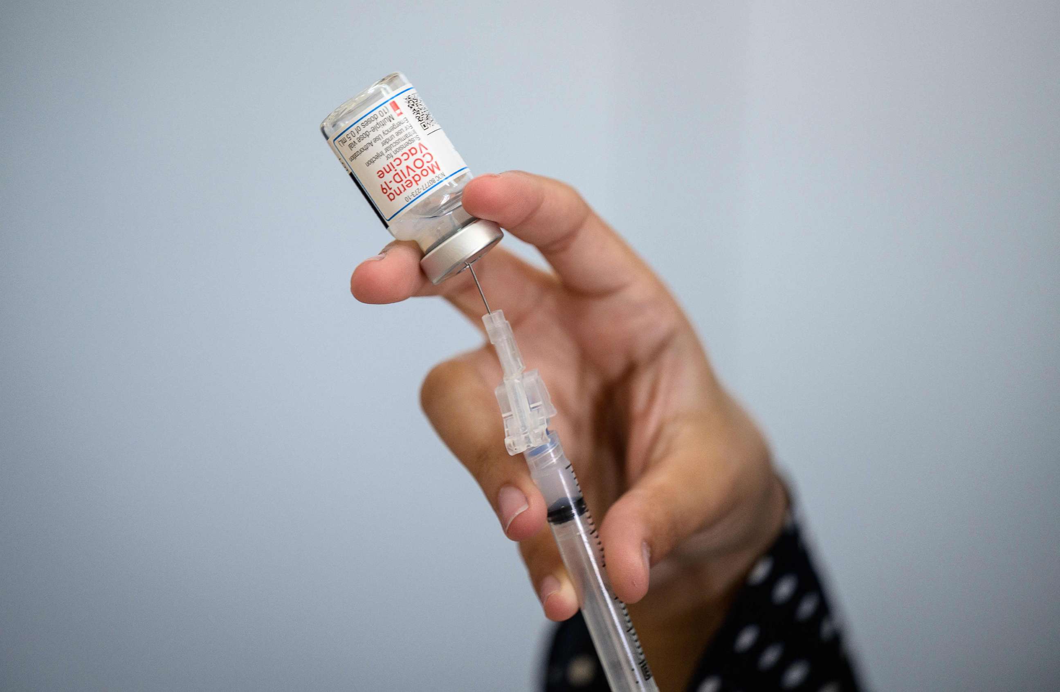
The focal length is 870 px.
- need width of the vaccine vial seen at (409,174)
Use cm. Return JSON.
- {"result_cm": 2.2}
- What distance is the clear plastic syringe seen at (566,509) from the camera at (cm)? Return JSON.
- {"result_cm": 20.2}
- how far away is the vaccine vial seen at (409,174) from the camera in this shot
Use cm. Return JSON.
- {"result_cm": 18.7}
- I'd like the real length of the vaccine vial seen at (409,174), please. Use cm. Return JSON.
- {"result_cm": 4.4}
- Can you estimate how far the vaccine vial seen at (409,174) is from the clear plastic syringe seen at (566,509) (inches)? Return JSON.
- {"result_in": 3.3}
